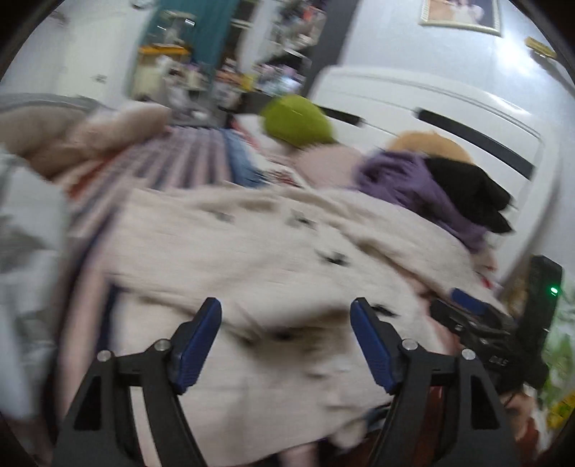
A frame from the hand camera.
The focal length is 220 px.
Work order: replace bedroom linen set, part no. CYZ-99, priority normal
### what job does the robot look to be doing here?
Handling fabric on a bed

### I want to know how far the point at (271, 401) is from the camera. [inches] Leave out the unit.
6.1

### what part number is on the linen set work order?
The part number is CYZ-99.

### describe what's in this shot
A blurry view of a bed covered in rumpled cream fabric, with a white headboard, a round green item and dark clothes at the far end, and black gripper fingers in the foreground.

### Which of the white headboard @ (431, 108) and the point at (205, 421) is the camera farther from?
white headboard @ (431, 108)

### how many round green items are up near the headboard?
Just one

